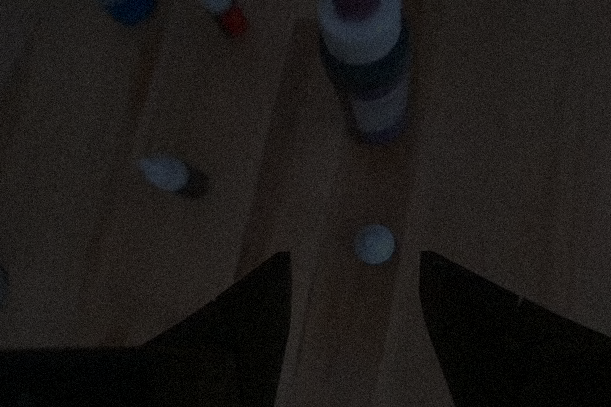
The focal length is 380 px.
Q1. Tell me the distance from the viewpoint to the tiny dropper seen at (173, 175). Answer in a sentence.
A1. The tiny dropper seen at (173, 175) is at a depth of 19.3 centimetres.

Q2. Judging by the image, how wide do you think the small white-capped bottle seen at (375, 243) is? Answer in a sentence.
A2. The real-world width of the small white-capped bottle seen at (375, 243) is close to 1.8 centimetres.

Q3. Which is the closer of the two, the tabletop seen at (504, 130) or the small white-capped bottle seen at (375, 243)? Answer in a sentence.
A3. For the tabletop seen at (504, 130) versus the small white-capped bottle seen at (375, 243), closer to the camera is the small white-capped bottle.

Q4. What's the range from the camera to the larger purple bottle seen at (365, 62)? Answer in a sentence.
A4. Measured from the camera, the larger purple bottle seen at (365, 62) is 12.9 centimetres away.

